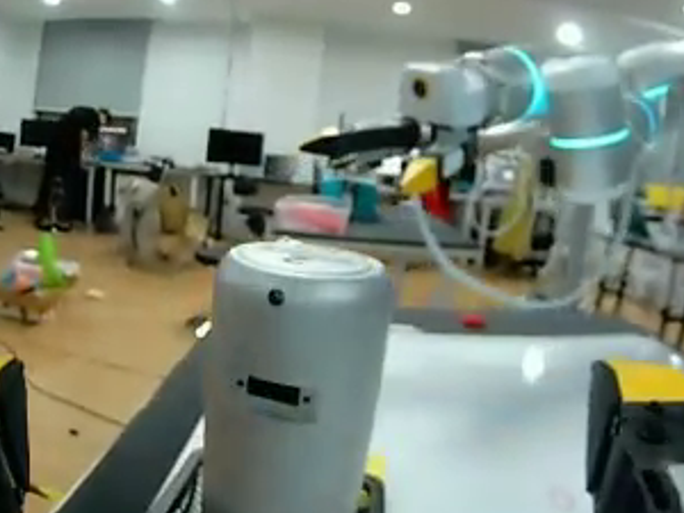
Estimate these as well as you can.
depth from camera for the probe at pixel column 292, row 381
~4.6 inches
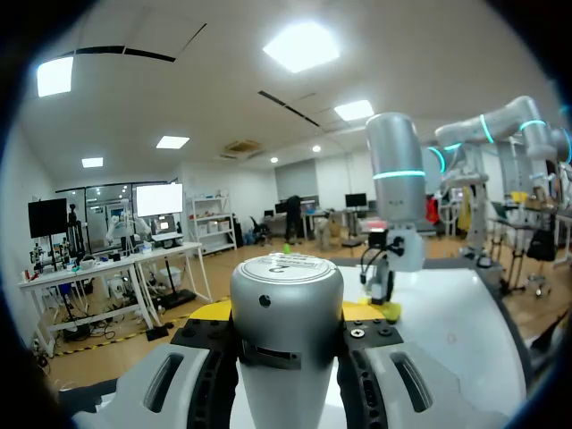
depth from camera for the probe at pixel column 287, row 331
~2.6 inches
